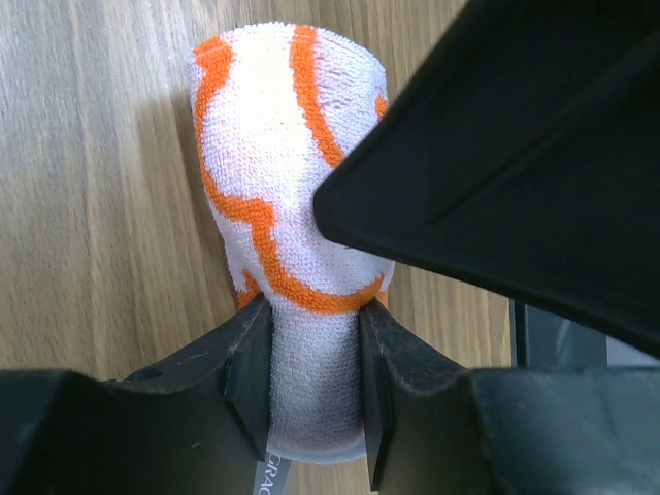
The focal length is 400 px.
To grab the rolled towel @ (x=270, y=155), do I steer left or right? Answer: left
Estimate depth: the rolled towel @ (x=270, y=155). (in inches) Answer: 4.2
